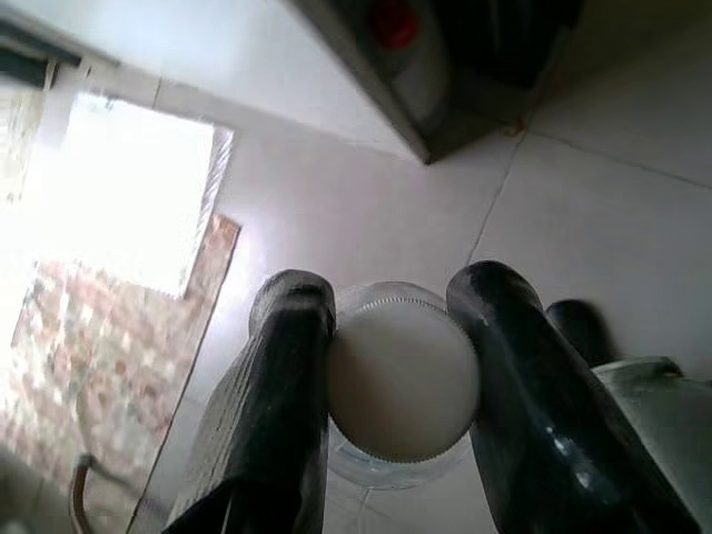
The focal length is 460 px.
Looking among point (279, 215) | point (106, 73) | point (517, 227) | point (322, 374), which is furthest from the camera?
point (106, 73)

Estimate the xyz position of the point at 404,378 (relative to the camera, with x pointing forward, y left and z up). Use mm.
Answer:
(77, -7, -20)

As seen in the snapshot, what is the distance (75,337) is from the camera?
868 mm

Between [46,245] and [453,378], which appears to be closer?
[453,378]

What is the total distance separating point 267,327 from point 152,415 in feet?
2.84

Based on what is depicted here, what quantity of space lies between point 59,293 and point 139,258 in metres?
0.21

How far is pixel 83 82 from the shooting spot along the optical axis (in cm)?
84.0

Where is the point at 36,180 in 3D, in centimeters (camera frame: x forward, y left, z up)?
(88.7, 64.1, 16.5)

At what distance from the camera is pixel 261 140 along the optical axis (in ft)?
2.35

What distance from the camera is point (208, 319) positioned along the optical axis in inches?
30.26

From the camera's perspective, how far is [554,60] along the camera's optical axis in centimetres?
58.7

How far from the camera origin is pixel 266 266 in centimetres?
72.5

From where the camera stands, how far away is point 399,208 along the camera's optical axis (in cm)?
65.0

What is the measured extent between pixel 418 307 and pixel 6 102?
47.36 inches

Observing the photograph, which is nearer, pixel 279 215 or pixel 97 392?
pixel 279 215

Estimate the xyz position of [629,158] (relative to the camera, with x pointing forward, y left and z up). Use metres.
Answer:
(0.566, -0.337, 0.133)

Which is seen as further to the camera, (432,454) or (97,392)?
(97,392)

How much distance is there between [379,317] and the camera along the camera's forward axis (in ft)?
0.26

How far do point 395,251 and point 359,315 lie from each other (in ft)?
1.89

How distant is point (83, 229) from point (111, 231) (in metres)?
0.07

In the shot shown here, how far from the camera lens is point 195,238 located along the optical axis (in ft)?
2.52

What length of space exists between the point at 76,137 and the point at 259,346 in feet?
3.19

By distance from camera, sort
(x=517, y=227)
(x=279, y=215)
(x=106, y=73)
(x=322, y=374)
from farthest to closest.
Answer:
(x=106, y=73) > (x=279, y=215) > (x=517, y=227) > (x=322, y=374)
